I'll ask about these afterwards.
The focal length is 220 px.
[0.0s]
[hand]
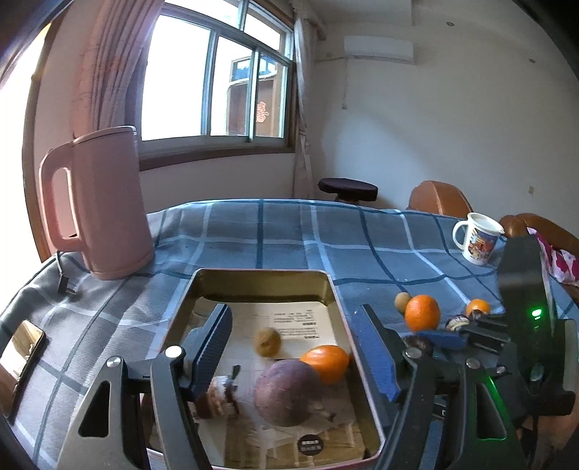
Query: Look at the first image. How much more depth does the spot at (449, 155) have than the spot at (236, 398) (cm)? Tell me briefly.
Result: Roughly 168.8 centimeters.
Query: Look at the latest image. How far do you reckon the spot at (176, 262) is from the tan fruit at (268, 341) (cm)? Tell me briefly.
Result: Close to 21.5 centimeters.
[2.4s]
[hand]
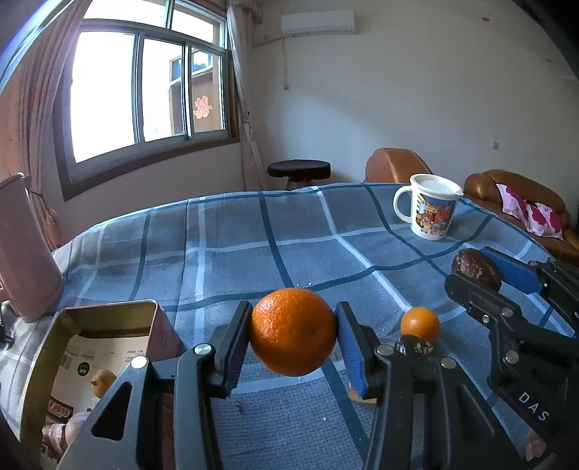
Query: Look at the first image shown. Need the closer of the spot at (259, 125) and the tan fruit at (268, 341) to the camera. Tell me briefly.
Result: The tan fruit at (268, 341), I think.
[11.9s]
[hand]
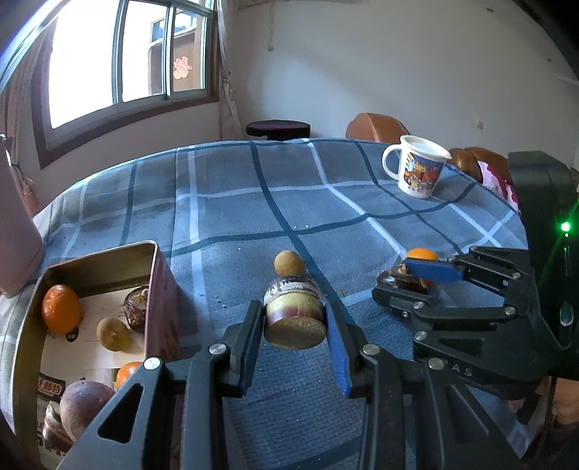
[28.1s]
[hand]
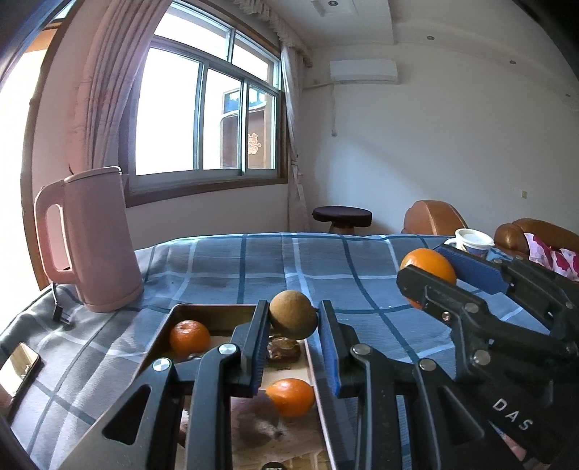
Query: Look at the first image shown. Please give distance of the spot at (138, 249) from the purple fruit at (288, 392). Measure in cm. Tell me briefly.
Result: Around 31.7 centimeters.
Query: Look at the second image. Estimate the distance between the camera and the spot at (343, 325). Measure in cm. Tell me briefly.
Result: Roughly 10.0 centimeters.
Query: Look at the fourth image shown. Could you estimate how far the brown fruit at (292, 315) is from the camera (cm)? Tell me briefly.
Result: Roughly 10.5 centimeters from the viewpoint.
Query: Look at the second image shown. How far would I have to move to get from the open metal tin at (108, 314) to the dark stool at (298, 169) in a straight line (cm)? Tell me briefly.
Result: My estimate is 196.2 centimeters.
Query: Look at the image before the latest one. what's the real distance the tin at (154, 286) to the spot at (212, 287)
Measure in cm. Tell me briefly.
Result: 6.2 centimeters
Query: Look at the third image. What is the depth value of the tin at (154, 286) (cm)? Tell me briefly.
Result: The camera is 12.2 centimeters from the tin at (154, 286).
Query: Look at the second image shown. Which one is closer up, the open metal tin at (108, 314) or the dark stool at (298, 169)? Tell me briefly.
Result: That would be the open metal tin.
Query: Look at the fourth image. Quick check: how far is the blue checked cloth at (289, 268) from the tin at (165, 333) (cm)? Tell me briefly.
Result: Around 25.7 centimeters, point to point.
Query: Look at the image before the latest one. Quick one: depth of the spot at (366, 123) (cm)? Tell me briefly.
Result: 125.1 centimeters, roughly.
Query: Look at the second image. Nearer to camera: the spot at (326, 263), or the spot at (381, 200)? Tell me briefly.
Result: It looks like the spot at (326, 263) is nearer.
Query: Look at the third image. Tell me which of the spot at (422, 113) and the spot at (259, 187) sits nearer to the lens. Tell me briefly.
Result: Pretty sure it's the spot at (259, 187).
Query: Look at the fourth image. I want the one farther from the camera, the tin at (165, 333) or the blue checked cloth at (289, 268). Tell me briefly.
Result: My answer is the blue checked cloth.
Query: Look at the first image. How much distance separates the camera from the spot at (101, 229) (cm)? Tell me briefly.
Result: I'd say 23.9 centimeters.
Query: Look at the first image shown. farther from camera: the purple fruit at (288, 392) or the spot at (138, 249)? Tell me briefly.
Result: The spot at (138, 249).
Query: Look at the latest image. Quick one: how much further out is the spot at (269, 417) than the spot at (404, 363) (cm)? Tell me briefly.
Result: Something like 5.1 centimeters.
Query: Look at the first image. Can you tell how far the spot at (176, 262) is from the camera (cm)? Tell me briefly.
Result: That's 31.5 centimeters.
